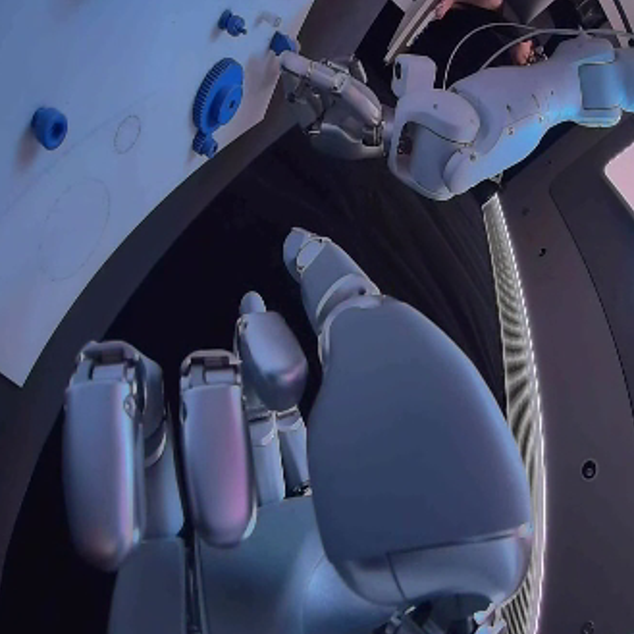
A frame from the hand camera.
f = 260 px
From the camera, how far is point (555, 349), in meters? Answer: 1.230 m
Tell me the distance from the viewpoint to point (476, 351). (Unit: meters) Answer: 1.325 m
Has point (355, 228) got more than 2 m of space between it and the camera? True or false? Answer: False
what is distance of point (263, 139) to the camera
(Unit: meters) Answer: 0.442 m
